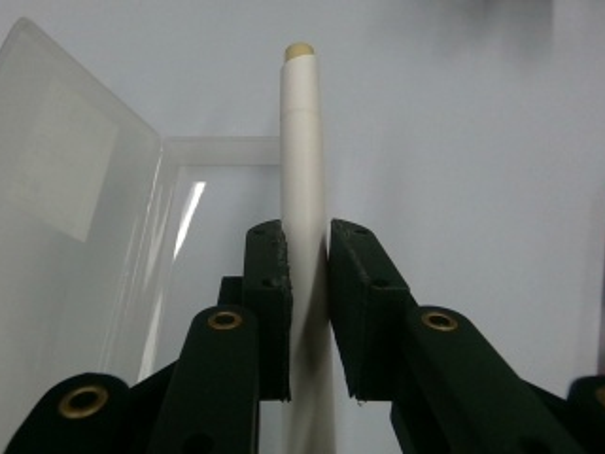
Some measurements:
The surface at 348,74 is at a depth of 233 mm.
Between the surface at 568,186 and the surface at 271,246, the greater distance from the camera belongs to the surface at 568,186.
Judging by eye, the surface at 114,366 is 162 mm from the camera.
